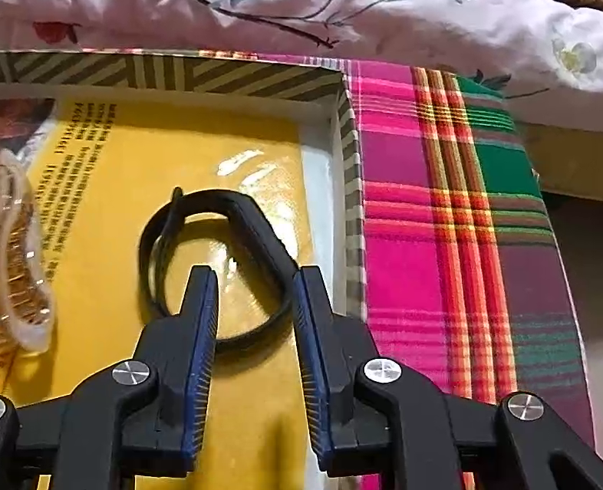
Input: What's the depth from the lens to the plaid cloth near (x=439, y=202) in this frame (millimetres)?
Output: 218
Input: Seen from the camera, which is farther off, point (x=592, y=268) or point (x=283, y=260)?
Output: point (x=592, y=268)
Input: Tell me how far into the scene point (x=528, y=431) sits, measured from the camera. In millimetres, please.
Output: 69
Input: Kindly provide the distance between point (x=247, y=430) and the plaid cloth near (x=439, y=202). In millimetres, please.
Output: 134
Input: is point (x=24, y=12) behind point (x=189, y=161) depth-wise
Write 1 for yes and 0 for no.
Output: 1
